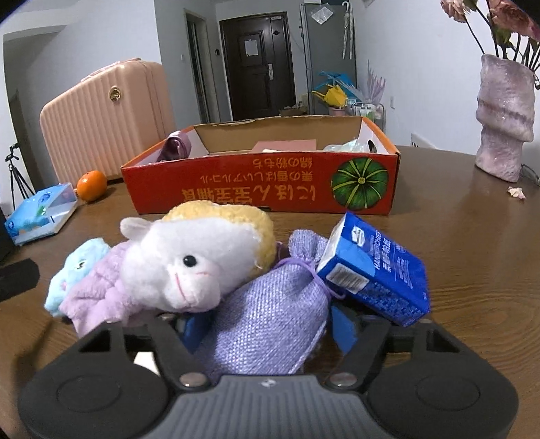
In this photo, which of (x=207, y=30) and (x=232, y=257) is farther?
(x=207, y=30)

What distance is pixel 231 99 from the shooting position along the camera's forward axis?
14.266 feet

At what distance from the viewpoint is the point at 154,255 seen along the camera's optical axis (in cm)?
10.2

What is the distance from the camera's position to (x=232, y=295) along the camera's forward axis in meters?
0.120

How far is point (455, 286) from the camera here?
0.165 meters

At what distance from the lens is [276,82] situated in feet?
13.530

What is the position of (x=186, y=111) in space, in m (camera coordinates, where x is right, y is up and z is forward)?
(-1.008, 1.341, 2.823)

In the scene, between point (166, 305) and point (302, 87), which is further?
point (302, 87)

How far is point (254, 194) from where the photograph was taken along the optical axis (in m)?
0.275

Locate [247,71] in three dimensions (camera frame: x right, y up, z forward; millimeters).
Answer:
(-391, 2681, 4039)

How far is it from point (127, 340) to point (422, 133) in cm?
142.9

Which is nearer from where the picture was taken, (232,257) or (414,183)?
(232,257)

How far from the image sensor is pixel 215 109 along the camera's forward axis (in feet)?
11.853

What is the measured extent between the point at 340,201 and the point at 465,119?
34.71 inches

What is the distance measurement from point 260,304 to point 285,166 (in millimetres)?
168

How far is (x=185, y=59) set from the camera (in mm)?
2654

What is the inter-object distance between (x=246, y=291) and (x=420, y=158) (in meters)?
0.446

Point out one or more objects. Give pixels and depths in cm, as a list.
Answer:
- sheep plush [186, 257]: 10.5 cm
- blue plush [76, 271]: 17.0 cm
- blue tissue pack [375, 268]: 13.6 cm
- lilac woven pouch [269, 312]: 10.7 cm
